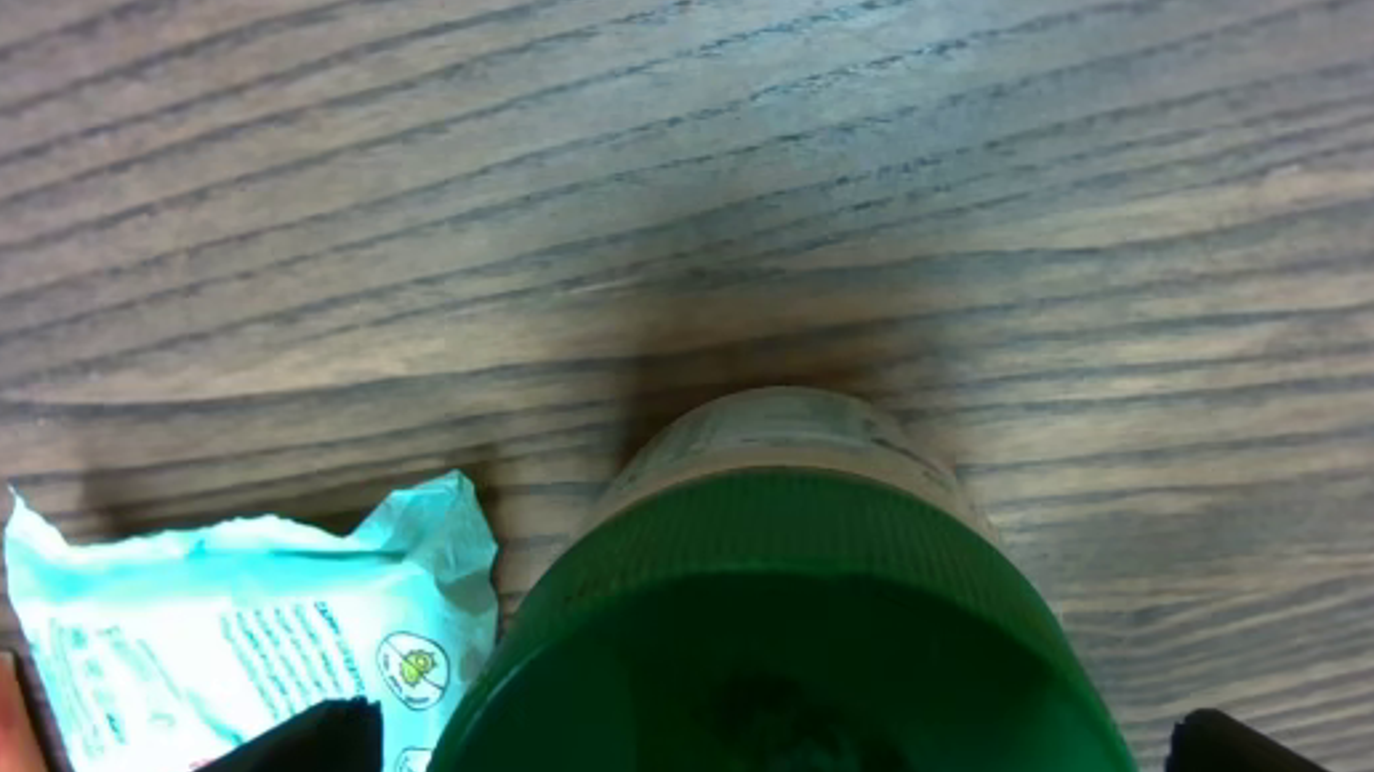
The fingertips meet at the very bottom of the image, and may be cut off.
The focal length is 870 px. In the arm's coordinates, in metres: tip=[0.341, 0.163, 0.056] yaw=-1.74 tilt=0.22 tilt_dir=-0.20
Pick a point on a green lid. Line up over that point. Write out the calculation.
Green lid: pixel (781, 725)
Spot straight below the gripper: (776, 749)
Error right in the image ≈ 0.000 m
Error up in the image ≈ 0.018 m
Image right, in the arm's axes = (cos(yaw), sin(yaw)) = (cos(-1.74), sin(-1.74)) = (-0.168, -0.986)
Image up, in the arm's axes = (-sin(yaw), cos(yaw)) = (0.986, -0.168)
Move = error right × image right + error up × image up = 0.000 × (-0.168, -0.986) + 0.018 × (0.986, -0.168) = (0.018, -0.003) m
Target = tip + move = (0.341, 0.163) + (0.018, -0.003) = (0.359, 0.160) m
Length of the move = √(0.018² + (-0.003)²) = 0.018 m
Lined up before moving (within 0.02 m)? 0.018 < 0.02, so yes
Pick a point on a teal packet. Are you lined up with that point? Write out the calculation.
Teal packet: pixel (238, 621)
Spot straight below the gripper: (776, 749)
Error right in the image ≈ -0.081 m
Error up in the image ≈ -0.002 m
Image right, in the arm's axes = (cos(yaw), sin(yaw)) = (cos(-1.74), sin(-1.74)) = (-0.168, -0.986)
Image up, in the arm's axes = (-sin(yaw), cos(yaw)) = (0.986, -0.168)
Move = error right × image right + error up × image up = -0.081 × (-0.168, -0.986) + (-0.002) × (0.986, -0.168) = (0.012, 0.080) m
Target = tip + move = (0.341, 0.163) + (0.012, 0.080) = (0.353, 0.243) m
Length of the move = √(0.012² + 0.080²) = 0.081 m
Lined up (within 0.02 m)? 0.081 ≥ 0.02, so no
